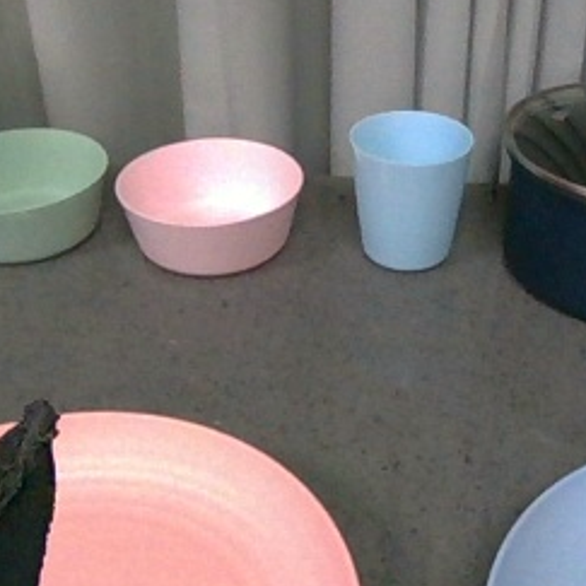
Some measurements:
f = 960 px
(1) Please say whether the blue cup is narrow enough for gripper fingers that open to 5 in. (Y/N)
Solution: Y
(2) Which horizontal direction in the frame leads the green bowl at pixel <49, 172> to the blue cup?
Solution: right
